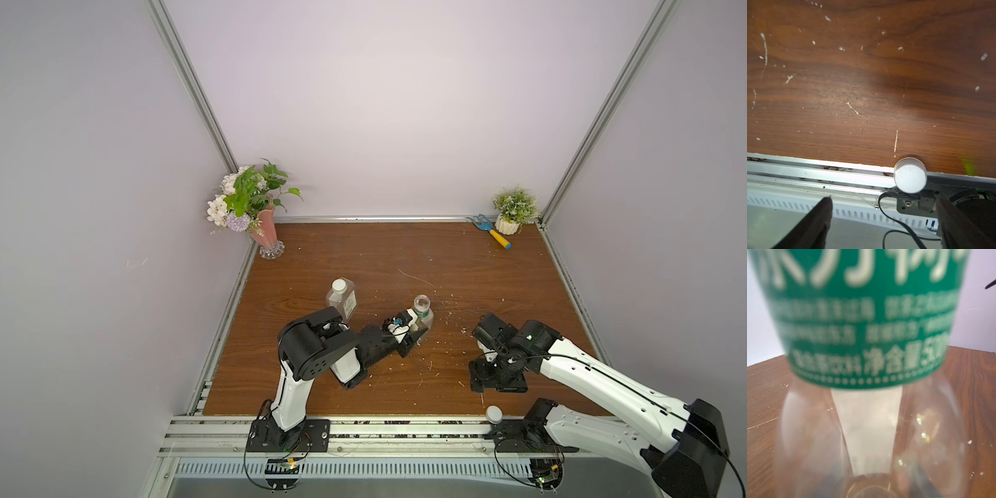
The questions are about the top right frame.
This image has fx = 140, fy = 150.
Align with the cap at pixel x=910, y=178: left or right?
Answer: right
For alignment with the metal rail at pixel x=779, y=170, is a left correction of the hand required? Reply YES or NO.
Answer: YES
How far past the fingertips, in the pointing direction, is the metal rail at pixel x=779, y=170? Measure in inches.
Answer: 3.8
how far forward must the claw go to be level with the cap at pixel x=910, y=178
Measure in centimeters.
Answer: 6.3
